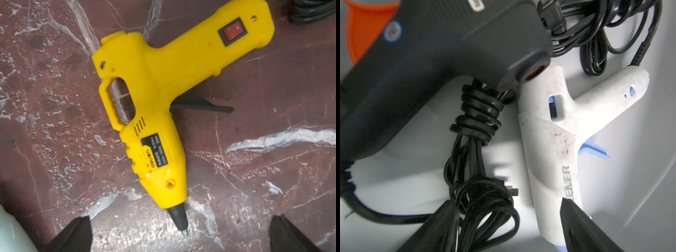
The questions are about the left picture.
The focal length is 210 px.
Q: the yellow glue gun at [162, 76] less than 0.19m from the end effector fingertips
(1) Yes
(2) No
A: 1
